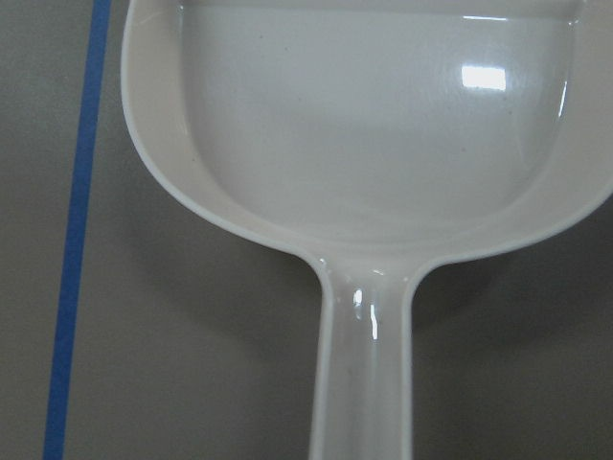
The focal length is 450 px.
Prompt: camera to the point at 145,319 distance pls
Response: 22.0 cm.

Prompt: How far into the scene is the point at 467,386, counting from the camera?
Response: 20.6 cm.

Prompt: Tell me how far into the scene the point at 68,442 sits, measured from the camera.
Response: 21.4 cm.

